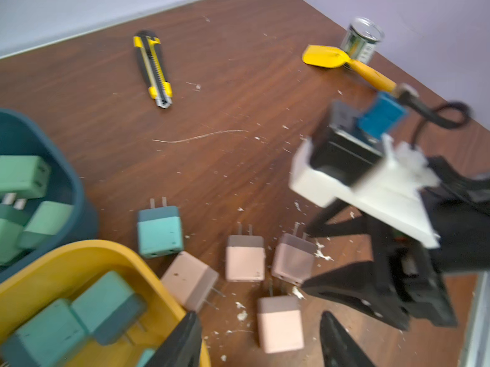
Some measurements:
Input: Which side of the image would the teal-blue plug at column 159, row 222 move toward on its way to the yellow tray at column 63, row 272, the left or the right?
Output: left
Input: Is the teal-blue plug thinner than 0.02 m across? (yes/no)
Output: no
